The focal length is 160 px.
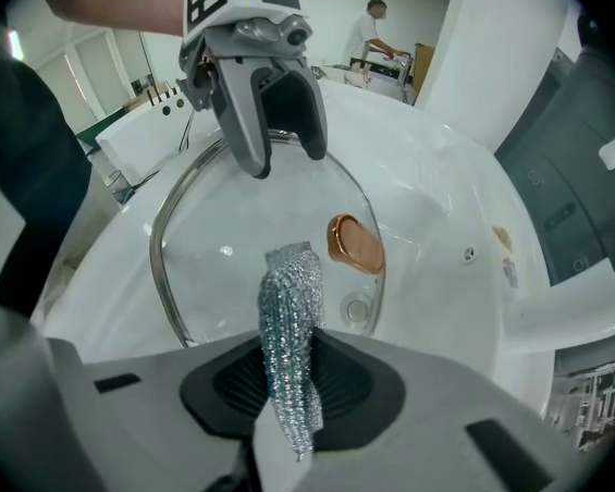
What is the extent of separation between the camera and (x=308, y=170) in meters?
0.23

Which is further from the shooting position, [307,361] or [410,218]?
[410,218]

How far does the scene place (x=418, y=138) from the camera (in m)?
0.31

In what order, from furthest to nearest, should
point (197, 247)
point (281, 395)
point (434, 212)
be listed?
point (434, 212)
point (197, 247)
point (281, 395)

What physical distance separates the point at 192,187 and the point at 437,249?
0.34 metres

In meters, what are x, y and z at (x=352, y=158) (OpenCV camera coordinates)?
(0.078, -0.151, 0.260)

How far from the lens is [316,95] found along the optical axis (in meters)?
0.14

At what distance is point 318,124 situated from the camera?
0.495 feet

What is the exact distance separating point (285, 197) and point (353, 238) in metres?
0.15

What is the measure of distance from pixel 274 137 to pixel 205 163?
0.10m

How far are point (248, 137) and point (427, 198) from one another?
29.3cm

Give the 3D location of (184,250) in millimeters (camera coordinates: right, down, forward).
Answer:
(-101, 4, 114)

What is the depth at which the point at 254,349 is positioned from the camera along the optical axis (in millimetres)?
72

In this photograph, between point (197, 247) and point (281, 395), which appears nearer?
point (281, 395)

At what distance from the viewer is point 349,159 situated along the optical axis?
0.850 ft

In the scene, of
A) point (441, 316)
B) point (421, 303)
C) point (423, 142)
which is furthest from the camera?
point (423, 142)

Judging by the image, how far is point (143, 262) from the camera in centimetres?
9.8

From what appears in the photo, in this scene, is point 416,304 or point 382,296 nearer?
point 416,304

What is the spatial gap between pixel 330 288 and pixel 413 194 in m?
0.22

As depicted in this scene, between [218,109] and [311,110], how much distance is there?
96 mm

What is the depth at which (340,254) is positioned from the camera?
0.402ft

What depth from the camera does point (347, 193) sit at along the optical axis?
10.95 inches

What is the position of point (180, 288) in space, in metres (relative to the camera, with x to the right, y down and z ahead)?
(-0.104, 0.036, 0.109)
